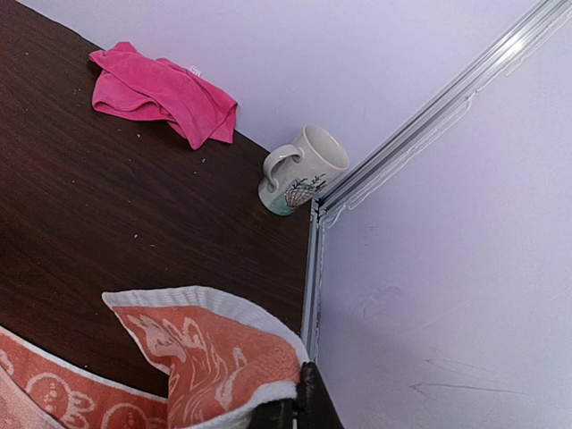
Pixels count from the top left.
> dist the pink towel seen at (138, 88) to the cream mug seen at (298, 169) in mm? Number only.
291
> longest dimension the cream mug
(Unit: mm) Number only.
155
